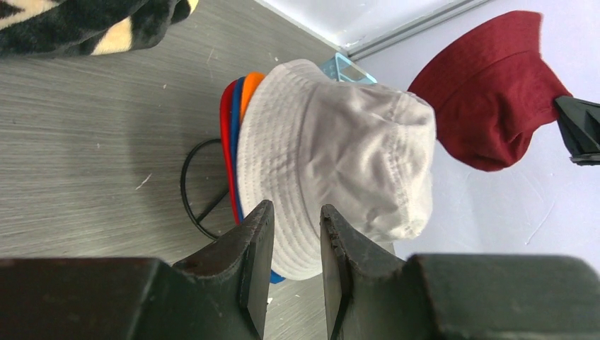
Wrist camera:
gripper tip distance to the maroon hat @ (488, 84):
14 in.
